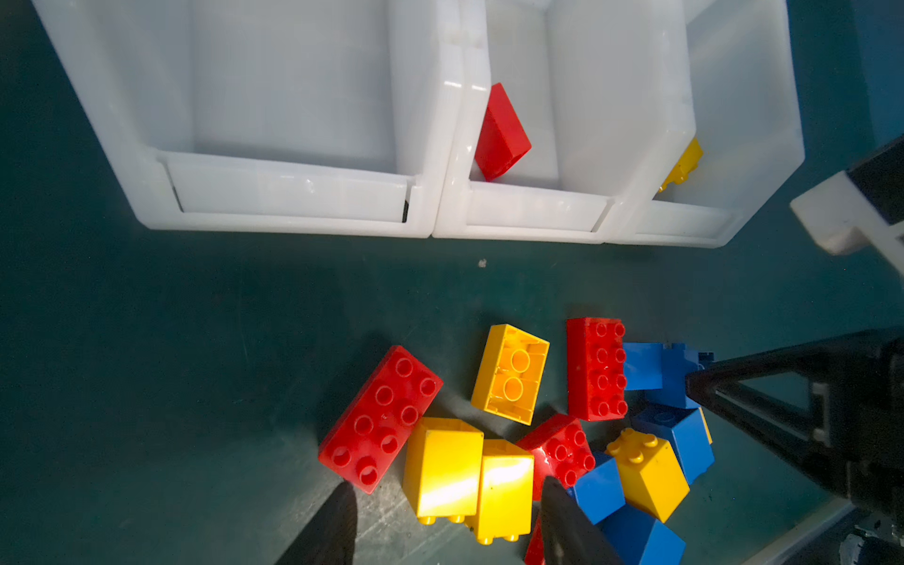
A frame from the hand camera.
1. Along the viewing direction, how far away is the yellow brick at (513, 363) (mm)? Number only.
186
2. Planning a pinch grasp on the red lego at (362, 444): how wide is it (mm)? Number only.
33
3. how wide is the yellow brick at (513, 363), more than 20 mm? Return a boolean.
True
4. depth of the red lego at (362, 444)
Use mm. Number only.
155
